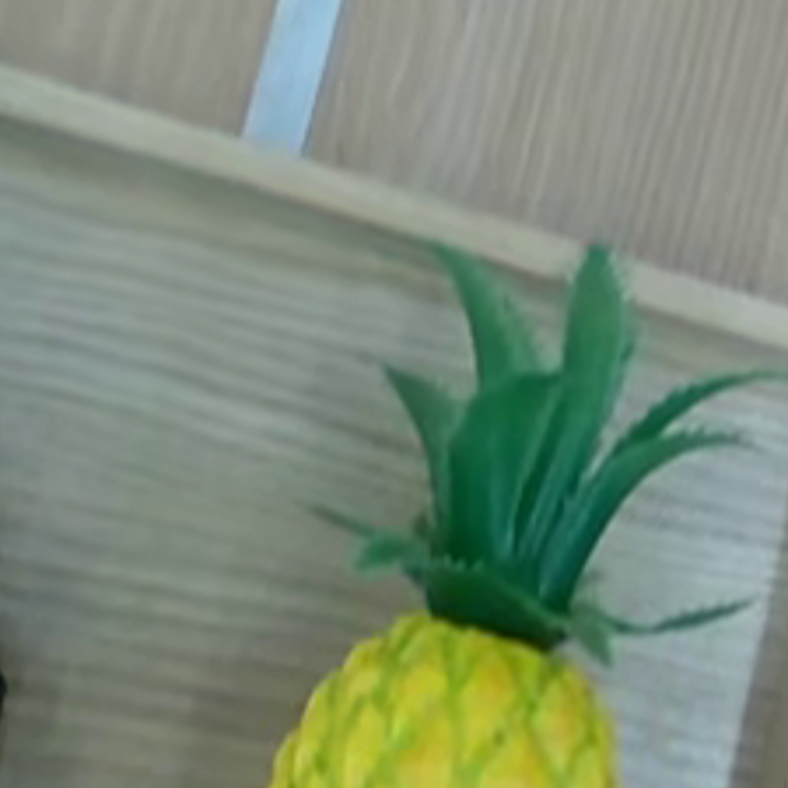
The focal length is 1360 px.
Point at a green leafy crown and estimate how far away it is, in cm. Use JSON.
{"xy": [527, 488], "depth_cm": 20.7}
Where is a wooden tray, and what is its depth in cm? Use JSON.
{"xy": [152, 313], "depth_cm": 25.3}
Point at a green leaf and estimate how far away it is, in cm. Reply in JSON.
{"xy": [502, 341], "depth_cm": 21.2}
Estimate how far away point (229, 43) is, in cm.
26.8
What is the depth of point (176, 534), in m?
0.251
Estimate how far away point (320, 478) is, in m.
0.256
